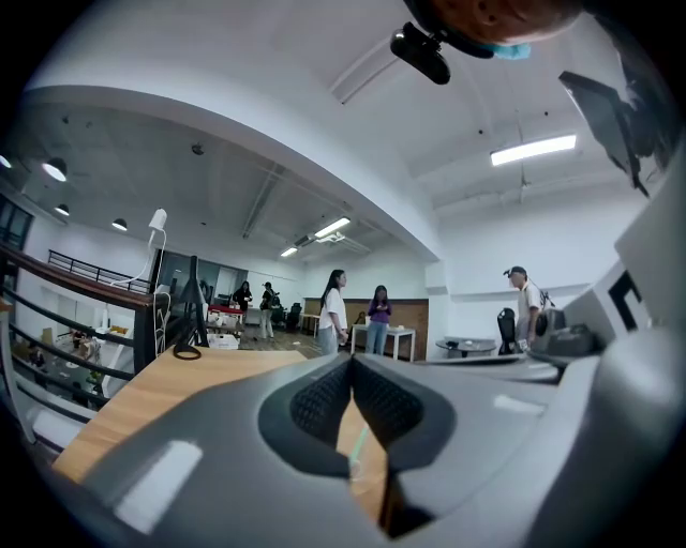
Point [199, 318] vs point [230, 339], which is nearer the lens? Point [199, 318]
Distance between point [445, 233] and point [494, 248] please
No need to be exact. 3 feet
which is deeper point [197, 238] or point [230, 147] Point [197, 238]
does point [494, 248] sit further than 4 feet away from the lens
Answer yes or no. Yes
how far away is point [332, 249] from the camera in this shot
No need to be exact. 18 feet
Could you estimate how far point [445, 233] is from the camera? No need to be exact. 10 feet
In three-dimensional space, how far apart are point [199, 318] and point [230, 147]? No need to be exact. 9 feet
